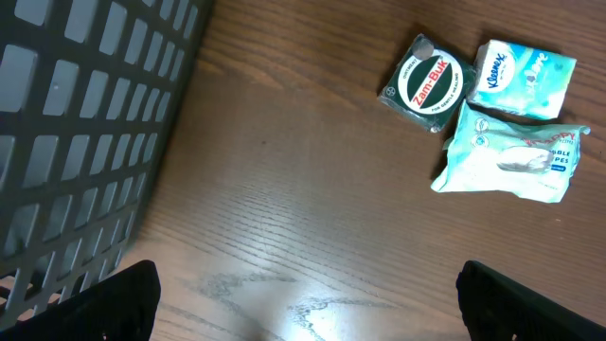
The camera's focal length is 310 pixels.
1. Compute the depth of the spot at pixel [518, 180] in camera coordinates. (Unit: cm) Answer in a sentence.
From the lens, the spot at pixel [518, 180] is about 26.1cm away.
2. Depth of the spot at pixel [378, 32] from the viewer (cm)? Answer in a sentence.
The z-distance from the camera to the spot at pixel [378, 32] is 28.9cm.
3. is the spot at pixel [279, 63] closer than 10cm to the camera
no
4. From where this photo was taken, how far away is the spot at pixel [436, 240] (cm)? Answer in a sentence.
The distance from the camera to the spot at pixel [436, 240] comes out to 30.3cm.
5. what is distance of the spot at pixel [525, 115] to the camera
(Unit: cm) Answer in a sentence.
The distance from the camera to the spot at pixel [525, 115] comes out to 26.9cm.
6. Next, the distance between the spot at pixel [378, 32] and the spot at pixel [518, 180]. (Unit: cm) Answer in a sentence.
The distance of the spot at pixel [378, 32] from the spot at pixel [518, 180] is about 18.2cm.
7. What distance separates the spot at pixel [290, 305] from the camera (cm)? Answer in a sentence.
The spot at pixel [290, 305] appears at a camera distance of 31.7cm.
